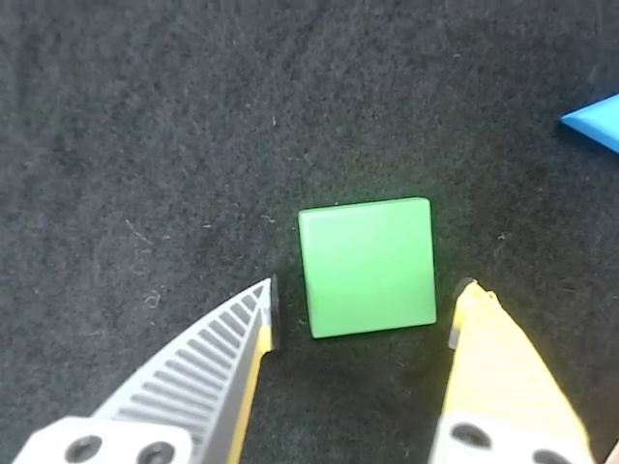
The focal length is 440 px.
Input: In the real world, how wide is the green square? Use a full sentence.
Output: The physical width of the green square comes out to 38 mm.
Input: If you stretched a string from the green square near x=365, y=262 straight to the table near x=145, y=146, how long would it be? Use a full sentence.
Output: As the crow flies, the green square to the table is 73 mm.
